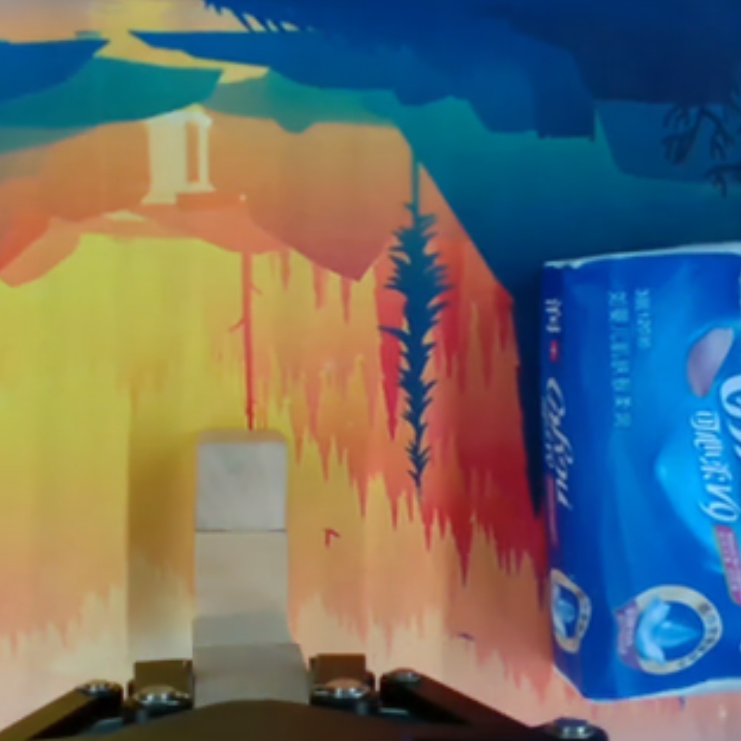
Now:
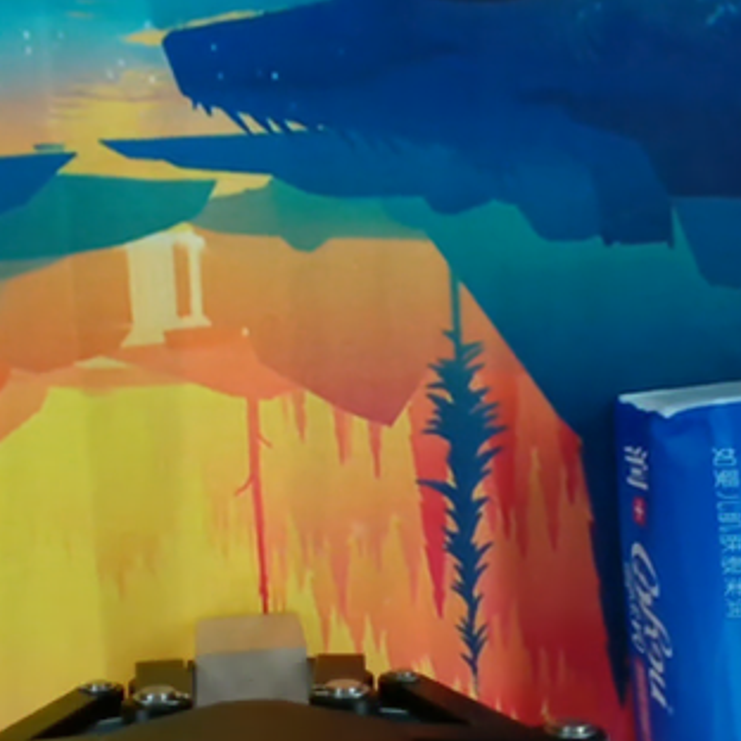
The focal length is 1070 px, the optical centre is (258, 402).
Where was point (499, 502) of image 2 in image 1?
[444, 347]
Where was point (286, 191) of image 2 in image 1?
[280, 81]
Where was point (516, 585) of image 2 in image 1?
[455, 415]
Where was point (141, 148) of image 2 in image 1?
[162, 39]
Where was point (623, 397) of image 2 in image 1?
[547, 263]
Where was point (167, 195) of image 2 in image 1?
[182, 80]
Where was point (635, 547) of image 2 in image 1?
[550, 381]
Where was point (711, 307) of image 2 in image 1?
[623, 192]
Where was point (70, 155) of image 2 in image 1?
[104, 41]
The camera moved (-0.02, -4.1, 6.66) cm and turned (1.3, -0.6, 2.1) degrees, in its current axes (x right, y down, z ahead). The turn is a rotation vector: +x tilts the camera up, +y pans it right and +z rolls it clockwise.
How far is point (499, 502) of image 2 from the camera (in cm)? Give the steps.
Same point in image 1: (444, 347)
Lens distortion: small
Without the rotation = (444, 347) rotated by (-1.3, 0.6, -2.1) degrees = (454, 364)
Disparity in y = 364 - 502 = -138 px
Pixels from centre = 364 - 402 = -38 px
Depth = (focal length * move down - pixels from centre * move ahead) / disparity = (1070 * (-4.1) - (-38) * 6.66) / (-138) = (-4387 - (-253.08)) / (-138) = -4133.92 / (-138) = 30.0 cm
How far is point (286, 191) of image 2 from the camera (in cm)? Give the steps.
Same point in image 1: (280, 81)
Lens distortion: small
Without the rotation = (280, 81) rotated by (-1.3, 0.6, -2.1) degrees = (280, 106)
Disparity in y = 106 - 191 = -85 px
Pixels from centre = 106 - 402 = -296 px
Depth = (focal length * move down - pixels from centre * move ahead) / disparity = (1070 * (-4.1) - (-296) * 6.66) / (-85) = (-4387 - (-1971.36)) / (-85) = -2415.64 / (-85) = 28.4 cm
